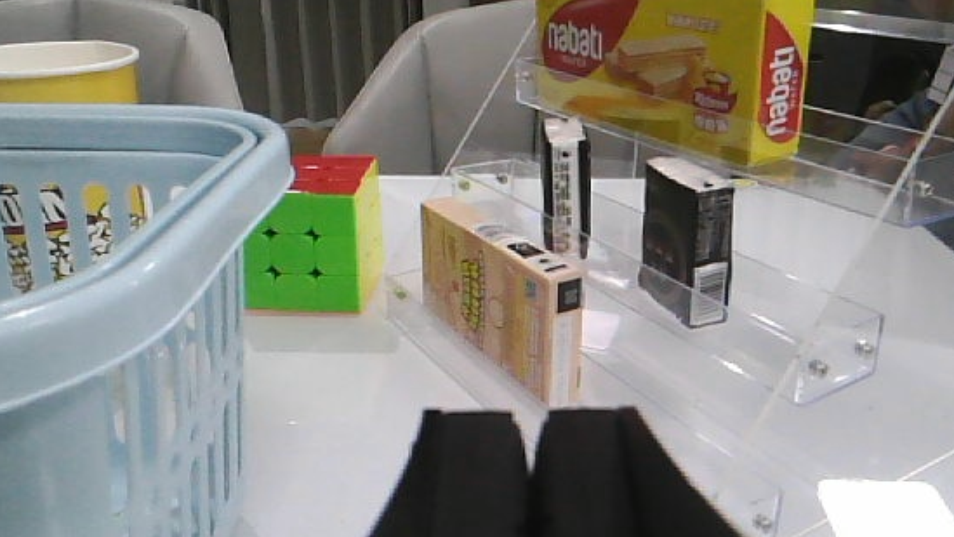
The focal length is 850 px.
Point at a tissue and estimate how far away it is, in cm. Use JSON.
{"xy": [685, 240], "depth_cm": 41.3}
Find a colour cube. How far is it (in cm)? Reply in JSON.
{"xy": [313, 237], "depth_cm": 57.9}
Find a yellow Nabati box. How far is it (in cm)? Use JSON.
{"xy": [671, 39], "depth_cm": 46.7}
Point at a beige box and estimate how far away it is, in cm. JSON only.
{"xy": [501, 298], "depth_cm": 50.2}
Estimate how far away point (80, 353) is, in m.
0.199
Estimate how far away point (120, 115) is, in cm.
37.4
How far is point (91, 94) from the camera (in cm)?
53.8
